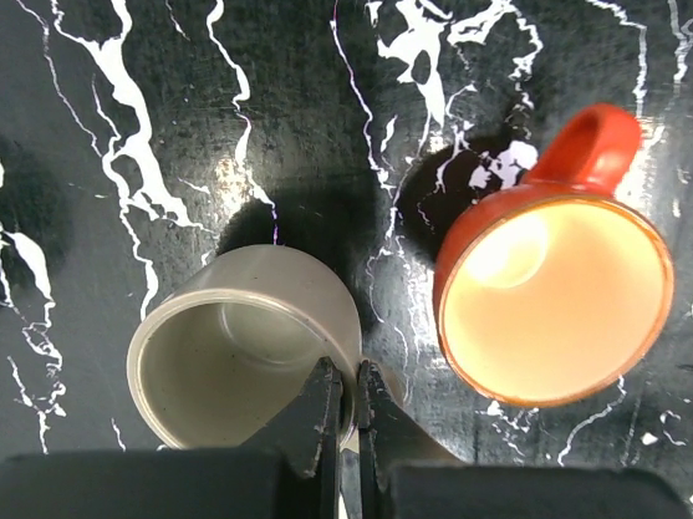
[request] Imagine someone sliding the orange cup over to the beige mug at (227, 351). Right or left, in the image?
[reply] Left.
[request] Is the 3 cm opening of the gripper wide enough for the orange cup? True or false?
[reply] False.
